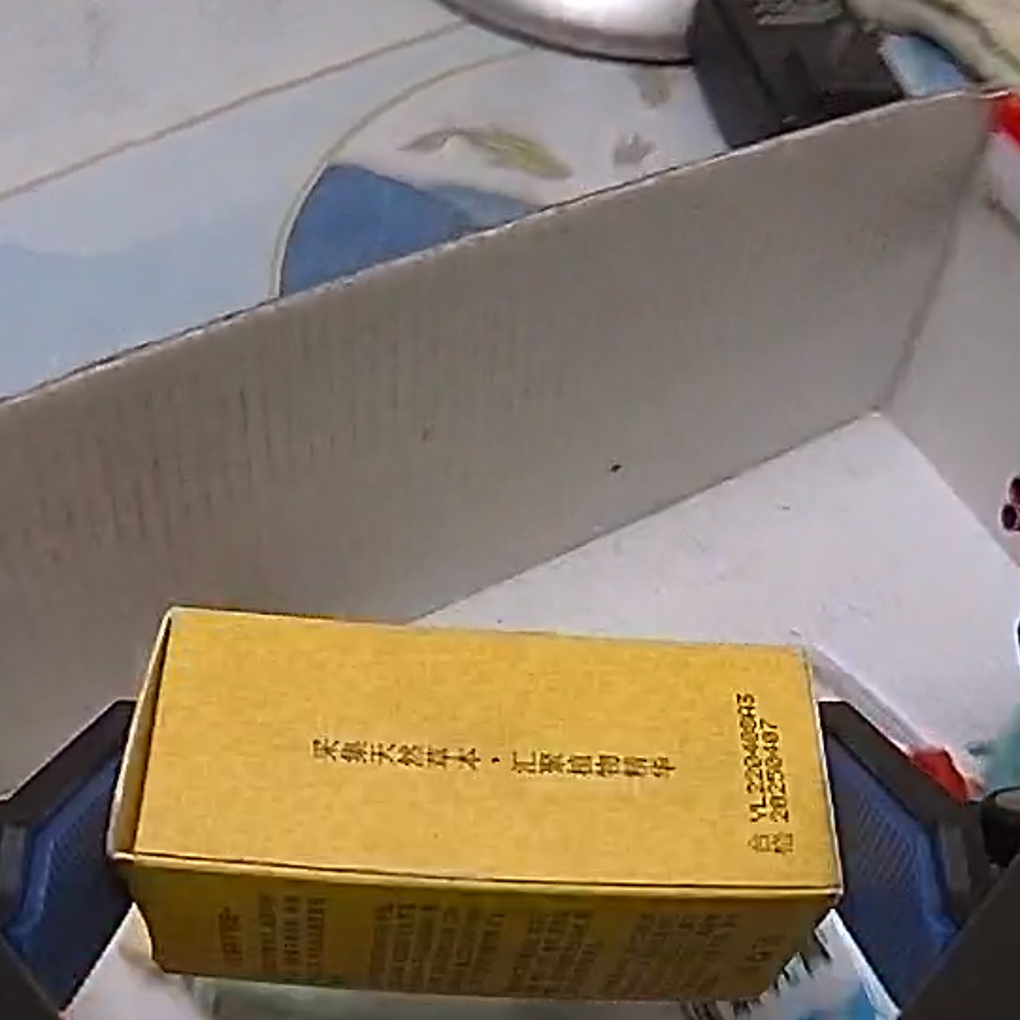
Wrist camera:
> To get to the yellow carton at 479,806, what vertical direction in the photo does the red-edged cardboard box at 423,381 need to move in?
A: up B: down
B
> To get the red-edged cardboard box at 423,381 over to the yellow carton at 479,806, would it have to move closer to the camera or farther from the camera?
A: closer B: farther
A
